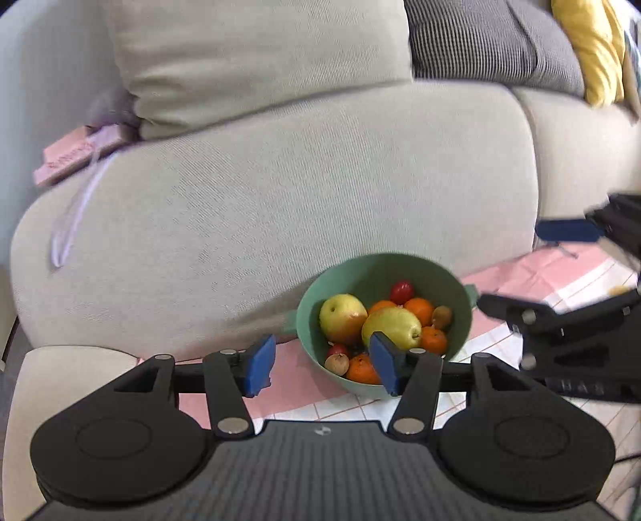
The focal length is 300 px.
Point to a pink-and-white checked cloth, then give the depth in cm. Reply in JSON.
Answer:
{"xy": [521, 281], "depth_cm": 39.3}

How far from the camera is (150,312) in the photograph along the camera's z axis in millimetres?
354

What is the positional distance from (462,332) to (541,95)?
512mm

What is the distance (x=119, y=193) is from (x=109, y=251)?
0.07 meters

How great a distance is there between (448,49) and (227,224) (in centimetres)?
42.6

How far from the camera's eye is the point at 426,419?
6.3 centimetres

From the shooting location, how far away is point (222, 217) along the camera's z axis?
1.097 ft

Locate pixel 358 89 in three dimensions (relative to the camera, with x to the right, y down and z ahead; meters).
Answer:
(0.050, -0.243, 0.356)

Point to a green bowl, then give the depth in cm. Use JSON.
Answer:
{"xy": [367, 275], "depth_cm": 39.1}

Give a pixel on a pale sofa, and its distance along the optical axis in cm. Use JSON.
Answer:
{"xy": [281, 200], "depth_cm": 34.3}

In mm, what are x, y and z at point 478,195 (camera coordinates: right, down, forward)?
(235, -108, 396)

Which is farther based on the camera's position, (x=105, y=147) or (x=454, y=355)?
(x=105, y=147)

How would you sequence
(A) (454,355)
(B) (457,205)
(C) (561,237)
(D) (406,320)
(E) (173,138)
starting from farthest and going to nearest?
(B) (457,205) → (E) (173,138) → (D) (406,320) → (A) (454,355) → (C) (561,237)

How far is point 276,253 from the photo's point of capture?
36.0 cm

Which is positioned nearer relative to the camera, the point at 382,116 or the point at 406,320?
the point at 406,320

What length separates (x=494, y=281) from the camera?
16.08 inches

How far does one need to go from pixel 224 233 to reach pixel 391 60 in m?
0.33

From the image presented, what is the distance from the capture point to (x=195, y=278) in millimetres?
349

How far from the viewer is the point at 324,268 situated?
14.94 inches

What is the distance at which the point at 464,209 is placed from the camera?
397mm
